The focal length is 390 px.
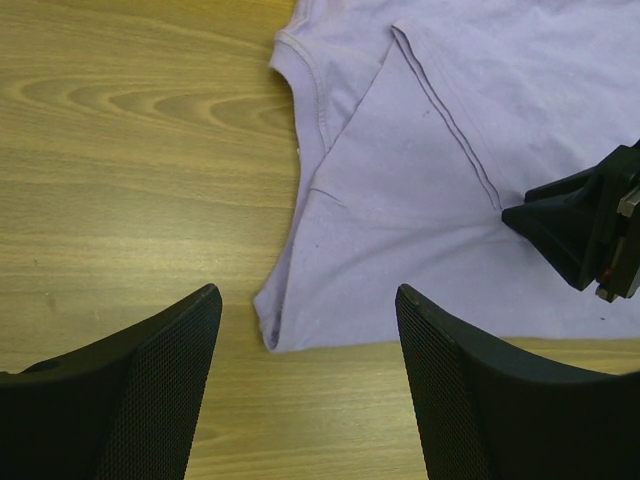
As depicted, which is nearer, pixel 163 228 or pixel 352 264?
pixel 163 228

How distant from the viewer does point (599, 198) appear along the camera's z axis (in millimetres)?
217

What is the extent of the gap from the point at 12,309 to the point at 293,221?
0.176 m

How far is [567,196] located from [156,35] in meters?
0.291

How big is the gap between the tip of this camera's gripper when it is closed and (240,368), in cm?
13.0

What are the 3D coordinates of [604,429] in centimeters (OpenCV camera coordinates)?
(3.3, 2.2, 4.6)

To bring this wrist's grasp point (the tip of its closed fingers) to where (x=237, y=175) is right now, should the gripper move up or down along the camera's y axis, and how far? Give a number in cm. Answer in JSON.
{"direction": "up", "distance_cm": 6.6}

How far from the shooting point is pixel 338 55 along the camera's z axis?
291 millimetres

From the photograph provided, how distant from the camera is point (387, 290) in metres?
0.283

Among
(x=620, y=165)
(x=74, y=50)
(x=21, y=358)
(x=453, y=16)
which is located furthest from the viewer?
(x=453, y=16)

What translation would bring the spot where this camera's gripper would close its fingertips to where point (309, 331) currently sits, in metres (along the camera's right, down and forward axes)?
(-0.003, 0.040, 0.117)

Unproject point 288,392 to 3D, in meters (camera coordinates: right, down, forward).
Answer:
(-0.023, 0.098, 0.259)

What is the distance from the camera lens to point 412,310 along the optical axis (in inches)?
4.95

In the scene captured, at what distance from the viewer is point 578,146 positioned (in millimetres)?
336

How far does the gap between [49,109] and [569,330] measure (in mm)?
410

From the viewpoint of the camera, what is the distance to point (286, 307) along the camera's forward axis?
0.865 feet

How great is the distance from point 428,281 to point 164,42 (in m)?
0.251

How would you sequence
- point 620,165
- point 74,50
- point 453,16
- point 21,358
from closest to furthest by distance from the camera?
1. point 620,165
2. point 21,358
3. point 74,50
4. point 453,16

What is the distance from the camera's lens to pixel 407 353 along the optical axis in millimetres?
133

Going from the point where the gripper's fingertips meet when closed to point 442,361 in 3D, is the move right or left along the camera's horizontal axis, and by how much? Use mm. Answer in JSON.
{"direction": "right", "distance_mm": 36}

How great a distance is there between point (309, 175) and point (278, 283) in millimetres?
79

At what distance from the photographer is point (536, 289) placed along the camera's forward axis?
1.020 feet

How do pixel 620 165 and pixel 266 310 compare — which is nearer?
pixel 620 165

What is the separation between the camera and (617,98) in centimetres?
35.5

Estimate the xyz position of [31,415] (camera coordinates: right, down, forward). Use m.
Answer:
(-0.041, 0.024, 0.055)

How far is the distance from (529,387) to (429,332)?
2.03 inches

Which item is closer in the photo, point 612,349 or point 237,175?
point 237,175
